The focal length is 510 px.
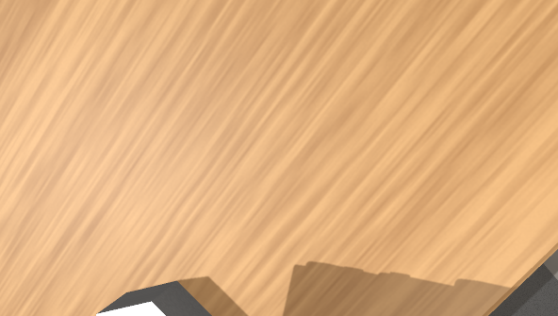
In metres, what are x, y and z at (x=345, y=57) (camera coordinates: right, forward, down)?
(0.018, 0.138, -0.027)

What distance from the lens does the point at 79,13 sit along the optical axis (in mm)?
154

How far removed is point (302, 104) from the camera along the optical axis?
142 millimetres

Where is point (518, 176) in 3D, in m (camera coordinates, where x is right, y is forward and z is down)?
(0.062, 0.131, 0.005)

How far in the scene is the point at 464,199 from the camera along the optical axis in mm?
135

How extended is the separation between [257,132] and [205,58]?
2.6cm

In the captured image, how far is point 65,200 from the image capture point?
0.163 metres

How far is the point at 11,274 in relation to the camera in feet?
0.561

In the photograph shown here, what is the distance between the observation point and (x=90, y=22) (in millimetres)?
153

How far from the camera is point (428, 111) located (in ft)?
0.440

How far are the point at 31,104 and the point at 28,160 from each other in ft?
0.060

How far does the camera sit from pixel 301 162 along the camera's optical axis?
14.4cm

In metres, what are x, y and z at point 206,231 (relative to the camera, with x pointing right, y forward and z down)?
(-0.022, 0.153, 0.022)

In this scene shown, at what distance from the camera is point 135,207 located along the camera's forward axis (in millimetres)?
157
